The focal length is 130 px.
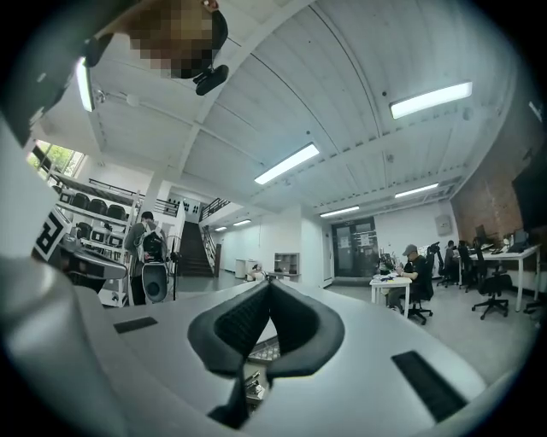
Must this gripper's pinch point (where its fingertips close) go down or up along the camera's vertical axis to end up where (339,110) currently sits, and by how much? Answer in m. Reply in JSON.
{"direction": "up", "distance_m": 1.407}

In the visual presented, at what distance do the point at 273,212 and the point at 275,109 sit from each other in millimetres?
3247

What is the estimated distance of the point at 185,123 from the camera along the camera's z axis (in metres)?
1.44

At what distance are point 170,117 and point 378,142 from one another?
3159mm

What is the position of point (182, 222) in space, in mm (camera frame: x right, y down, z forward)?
(-3100, 242, 3998)

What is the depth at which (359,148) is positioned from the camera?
69.36 inches

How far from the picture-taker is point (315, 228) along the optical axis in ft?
13.98

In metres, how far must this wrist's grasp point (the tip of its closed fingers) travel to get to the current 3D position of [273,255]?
4.24

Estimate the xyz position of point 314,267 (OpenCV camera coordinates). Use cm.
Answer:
(132.5, 161.3, 371.1)

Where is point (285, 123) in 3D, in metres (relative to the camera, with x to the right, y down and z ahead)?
(0.203, -1.271, 1.550)

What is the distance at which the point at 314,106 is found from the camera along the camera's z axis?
1278mm

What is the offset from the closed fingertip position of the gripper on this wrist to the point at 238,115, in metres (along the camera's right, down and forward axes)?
(-0.420, -1.379, 1.327)

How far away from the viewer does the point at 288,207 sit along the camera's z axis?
13.936 ft

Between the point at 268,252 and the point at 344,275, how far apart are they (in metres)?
3.10

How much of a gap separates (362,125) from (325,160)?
90.9cm

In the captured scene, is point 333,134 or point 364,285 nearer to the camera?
point 333,134

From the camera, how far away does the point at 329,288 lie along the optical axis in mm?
3898

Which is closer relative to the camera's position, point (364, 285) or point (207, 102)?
point (207, 102)

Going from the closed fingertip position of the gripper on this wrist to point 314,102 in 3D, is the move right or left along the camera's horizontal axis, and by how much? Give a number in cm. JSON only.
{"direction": "right", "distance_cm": 54.2}

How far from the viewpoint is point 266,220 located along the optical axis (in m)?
4.89

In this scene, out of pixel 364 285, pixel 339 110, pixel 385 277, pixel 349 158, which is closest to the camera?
pixel 339 110

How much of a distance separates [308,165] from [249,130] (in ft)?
4.22

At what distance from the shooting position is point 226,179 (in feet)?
9.55

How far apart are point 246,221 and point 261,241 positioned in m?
0.98

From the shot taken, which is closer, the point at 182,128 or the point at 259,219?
the point at 182,128

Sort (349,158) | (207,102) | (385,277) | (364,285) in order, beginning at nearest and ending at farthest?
(207,102)
(385,277)
(349,158)
(364,285)

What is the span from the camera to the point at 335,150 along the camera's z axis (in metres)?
1.95
